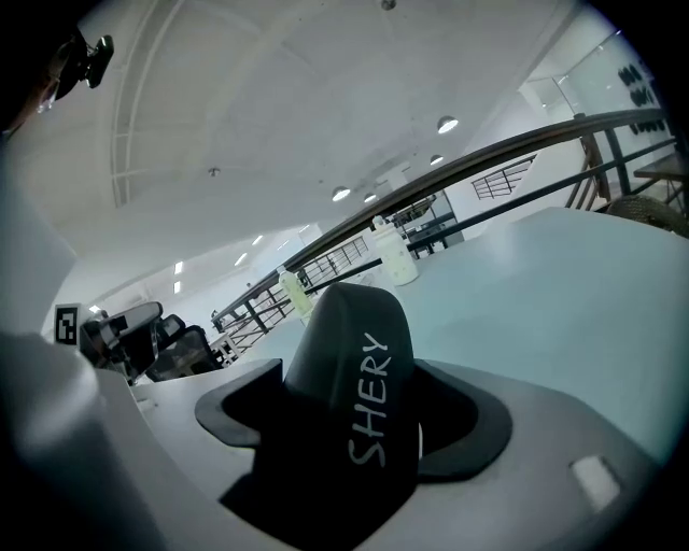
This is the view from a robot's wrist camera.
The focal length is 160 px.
Relative to the camera, pixel x=277, y=212 sits at a depth of 4.23 m.
Of the pair pixel x=266, y=329 and pixel x=440, y=341, the one farther out is pixel x=266, y=329.
Along the camera's viewing axis, pixel x=297, y=328 is 0.58 m out.
The camera sees pixel x=315, y=169 at a depth of 4.04 m.
Of pixel x=251, y=183 and pixel x=403, y=164, the lower depth value goes to pixel x=251, y=183.
The distance separating pixel x=440, y=341 and pixel x=297, y=328 is roughly 0.49 m.
